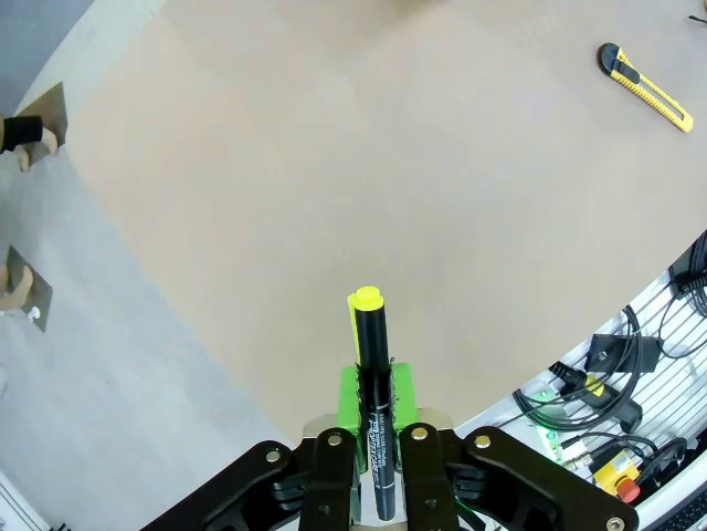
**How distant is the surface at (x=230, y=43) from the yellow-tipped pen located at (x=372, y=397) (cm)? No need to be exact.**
roughly 38 cm

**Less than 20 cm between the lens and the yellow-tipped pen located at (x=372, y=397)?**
yes

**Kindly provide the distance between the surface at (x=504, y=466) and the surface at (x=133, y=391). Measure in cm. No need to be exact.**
roughly 182 cm

